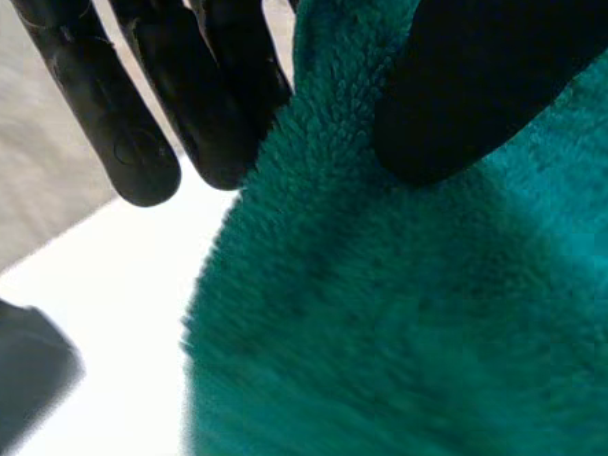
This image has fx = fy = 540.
Query: how far the point at 66,287 from the point at 95,183
Give it in millimeters. Leave out the unit.
Result: 211
Query: How far from the camera would you say the point at 209,197 is in millimeters? Leave out the unit.
Result: 423
Query: please estimate depth for the point at 73,223
Give it in millimeters. Leave out the unit.
Result: 556
Query: Depth-wise, which is further back, the point at 154,180 or the point at 95,183?
Result: point at 95,183
Query: Is distance camera to the point at 118,283 smaller than 200 mm? True or false?
Result: False
Query: If you measured straight from the point at 118,283 to the point at 209,197 with a ruler, what would you get in millimeters? Leave out the unit.
Result: 109
Query: farther from camera: the point at 50,131 than the point at 66,287? True or false?
Result: True
